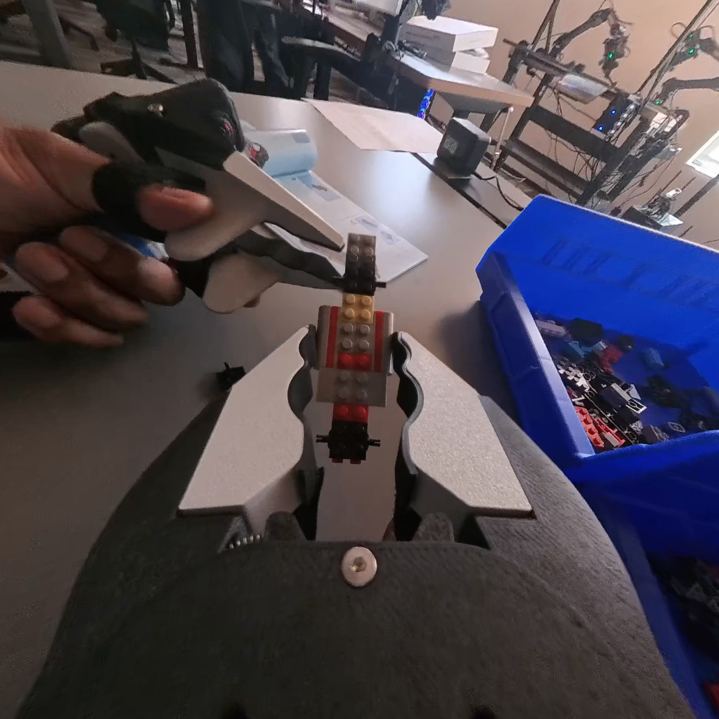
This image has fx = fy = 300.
Between the table at (117,428) and the open instruction booklet at (389,249), which is at greater depth?
Answer: The more distant is the open instruction booklet.
Between the point at (563,467) and the point at (464,116), which is at greater depth?
Answer: The more distant is the point at (464,116).
Between the point at (85,374) and the point at (194,188), which is at greater depth?
Answer: The more distant is the point at (85,374).
Between the point at (588,11) and the point at (678,9), which is at greater depth?
Answer: The more distant is the point at (588,11).
What is the distance between the camera and the point at (146,360), in cm? Round it.
Answer: 18 cm from the camera.
What's the straight distance from the point at (85,374) over to the open instruction booklet at (389,249), in cm? Round it.
Answer: About 28 cm apart.
